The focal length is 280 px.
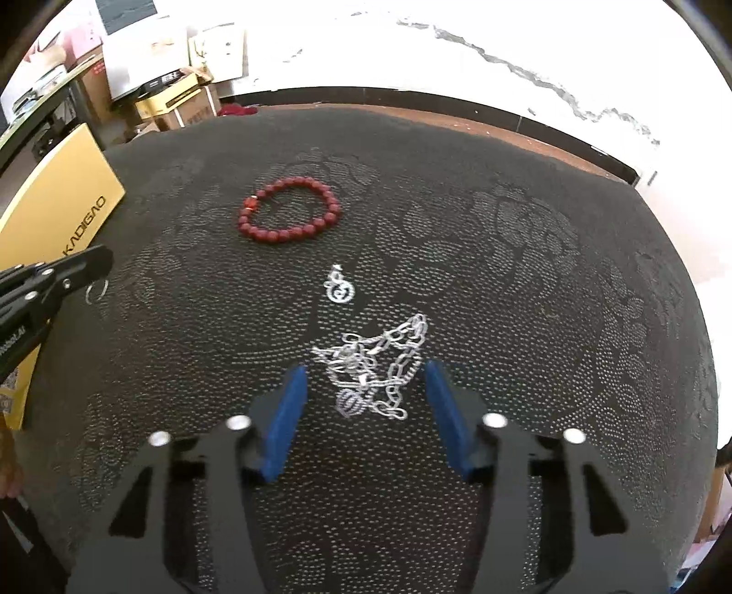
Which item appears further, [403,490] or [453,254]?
[453,254]

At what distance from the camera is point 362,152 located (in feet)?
0.685

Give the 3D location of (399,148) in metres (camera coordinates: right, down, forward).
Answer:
(0.027, -0.128, 0.212)

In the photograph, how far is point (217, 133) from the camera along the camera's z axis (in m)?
0.255

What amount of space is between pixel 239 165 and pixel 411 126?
0.165m

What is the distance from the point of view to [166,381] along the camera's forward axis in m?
0.121

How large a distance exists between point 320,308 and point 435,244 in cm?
7.7

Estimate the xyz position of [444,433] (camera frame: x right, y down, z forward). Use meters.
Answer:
(0.027, 0.046, 0.087)

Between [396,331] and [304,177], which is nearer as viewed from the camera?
[396,331]

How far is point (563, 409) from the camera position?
0.111 metres

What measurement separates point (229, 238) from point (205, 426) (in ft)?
0.387

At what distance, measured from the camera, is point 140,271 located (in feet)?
0.519

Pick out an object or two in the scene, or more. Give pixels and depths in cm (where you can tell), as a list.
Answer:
- small silver pendant [339,287]: 14.6 cm
- ring [97,290]
- tangled silver chain [352,359]

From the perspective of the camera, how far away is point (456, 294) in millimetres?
144

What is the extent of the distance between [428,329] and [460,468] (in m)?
0.076

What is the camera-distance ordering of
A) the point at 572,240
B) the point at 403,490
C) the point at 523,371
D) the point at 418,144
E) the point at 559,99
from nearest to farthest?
the point at 403,490, the point at 523,371, the point at 572,240, the point at 418,144, the point at 559,99

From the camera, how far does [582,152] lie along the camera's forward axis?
99.4cm

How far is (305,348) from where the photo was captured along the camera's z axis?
13.1 cm
